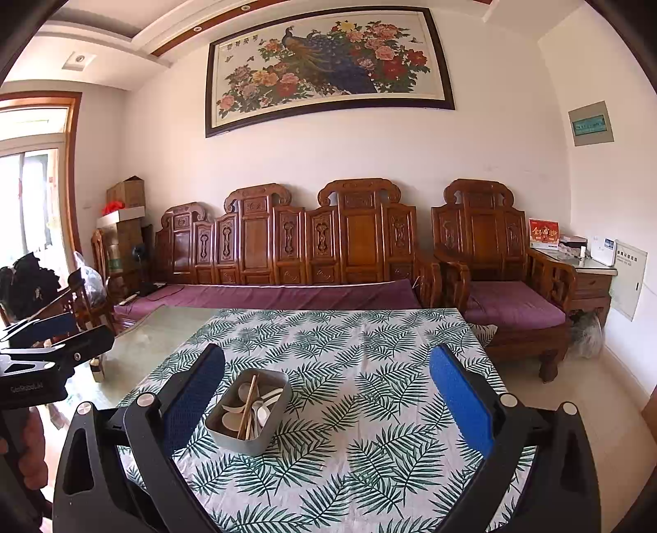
Okay, how far behind the surface at (433, 328) does the surface at (307, 222) sit? Roughly is fine. Answer: 841 millimetres
Check which of the surface at (453, 82) and the surface at (503, 311) is farther from the camera. Answer: the surface at (453, 82)
Estimate the distance from the camera to the surface at (242, 71). Roughly is fine. Answer: 1377 millimetres
Say how far the surface at (307, 222) is from the surface at (503, 311). Roughly is fine. Answer: 1248 millimetres
how far away is the surface at (507, 266) from the camera in this shot
Roughly is fine. Answer: 1340 millimetres
From the surface at (433, 328), how far is the surface at (326, 325)? Roughly is fine. Answer: 361 millimetres
What depth does the camera see the surface at (326, 325) at? Roughly is fine. Answer: 856 millimetres
Between the surface at (242, 71) and the surface at (507, 266), how far is it? Roughly is fine. Answer: 2357 millimetres
